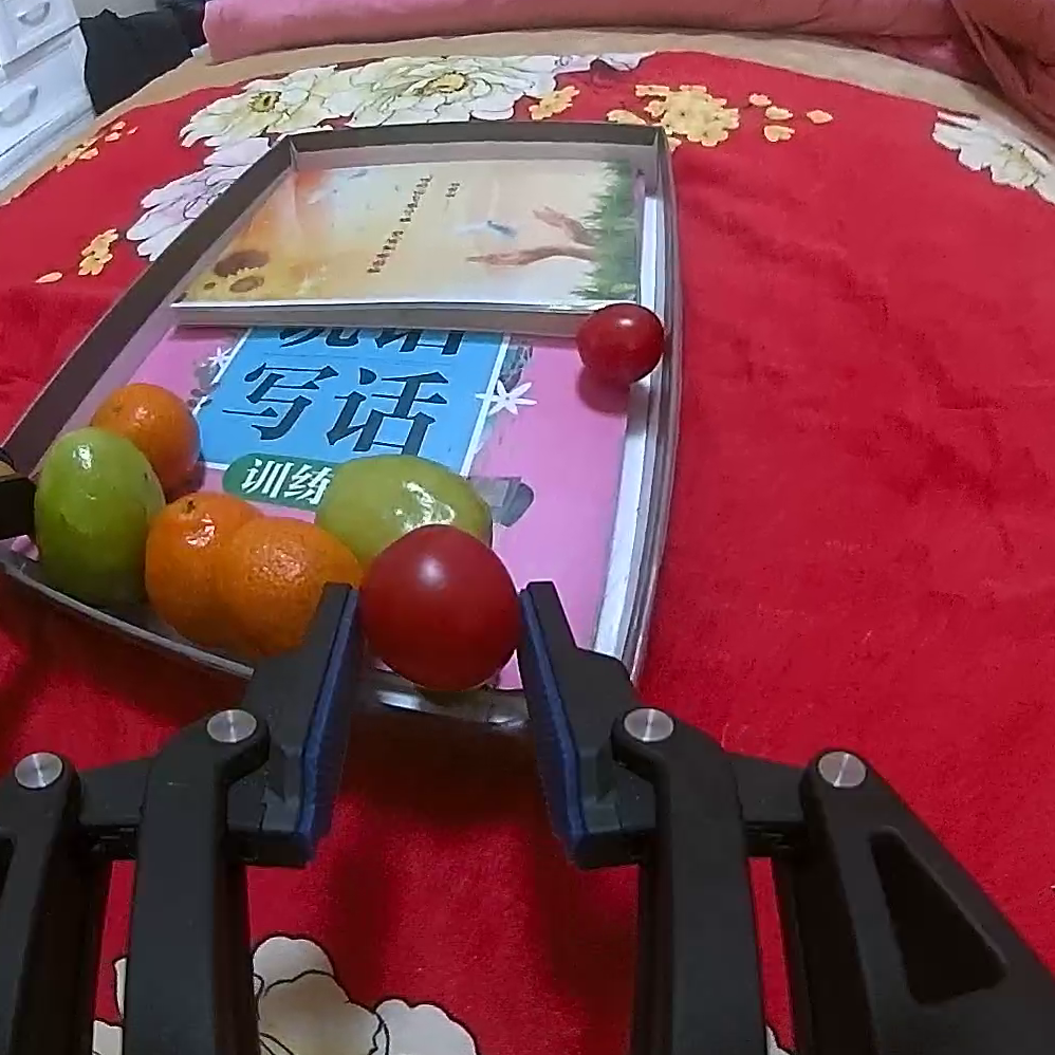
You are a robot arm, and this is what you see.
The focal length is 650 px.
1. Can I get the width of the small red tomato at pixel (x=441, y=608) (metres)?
0.031
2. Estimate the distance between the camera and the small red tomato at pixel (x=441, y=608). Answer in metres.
0.110
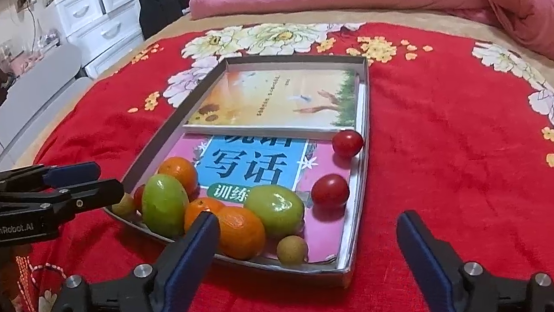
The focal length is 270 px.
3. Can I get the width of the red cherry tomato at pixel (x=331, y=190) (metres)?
0.030
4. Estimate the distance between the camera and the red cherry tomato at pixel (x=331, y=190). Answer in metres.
0.208
